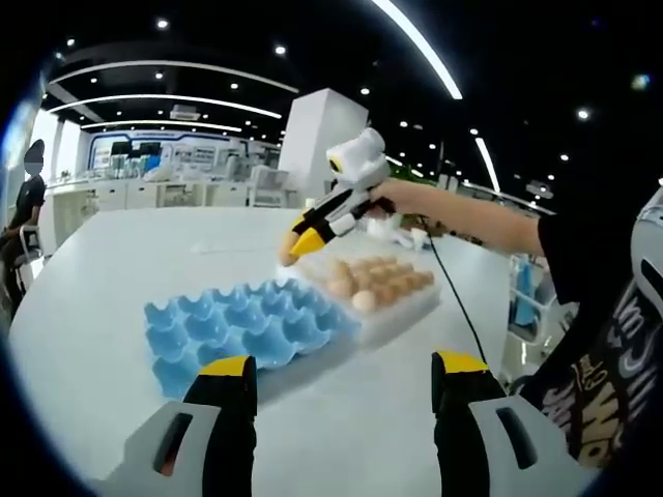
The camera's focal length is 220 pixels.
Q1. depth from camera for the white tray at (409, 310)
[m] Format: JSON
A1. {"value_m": 0.345}

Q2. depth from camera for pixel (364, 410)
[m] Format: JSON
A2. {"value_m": 0.175}

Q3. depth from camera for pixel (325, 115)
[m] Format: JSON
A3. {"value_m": 3.069}

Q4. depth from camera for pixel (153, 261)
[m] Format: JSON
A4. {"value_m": 0.333}

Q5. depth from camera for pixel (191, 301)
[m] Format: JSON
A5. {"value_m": 0.226}

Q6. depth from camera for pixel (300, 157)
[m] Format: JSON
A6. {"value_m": 3.359}

